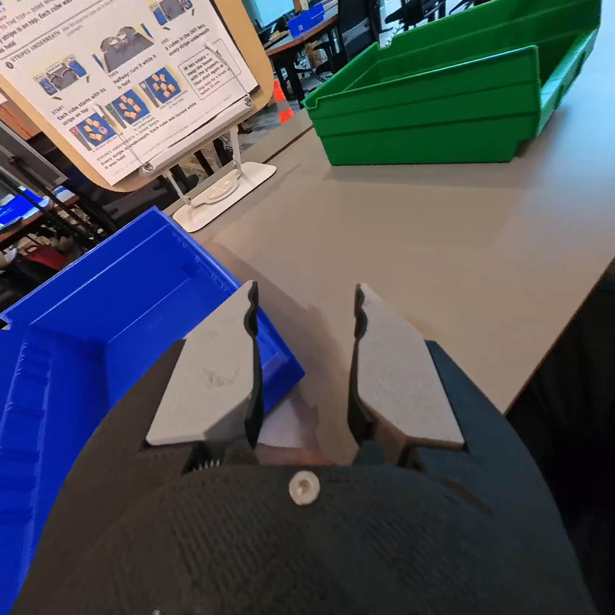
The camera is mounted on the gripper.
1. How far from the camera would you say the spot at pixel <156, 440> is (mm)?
61
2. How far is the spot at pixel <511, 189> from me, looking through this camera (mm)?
264
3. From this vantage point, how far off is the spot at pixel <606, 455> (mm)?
267
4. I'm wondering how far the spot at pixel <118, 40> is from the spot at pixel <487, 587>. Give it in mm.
573
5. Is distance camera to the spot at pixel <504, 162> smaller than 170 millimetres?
no
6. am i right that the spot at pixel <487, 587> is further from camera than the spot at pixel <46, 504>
no
